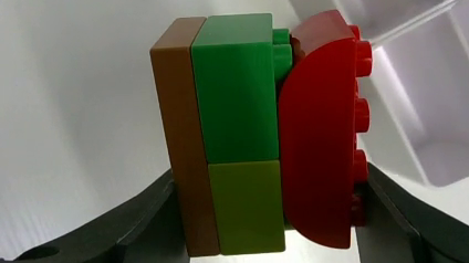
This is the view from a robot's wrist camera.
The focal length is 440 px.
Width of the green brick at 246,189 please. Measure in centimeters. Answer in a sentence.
That'd be about 1.8 cm.
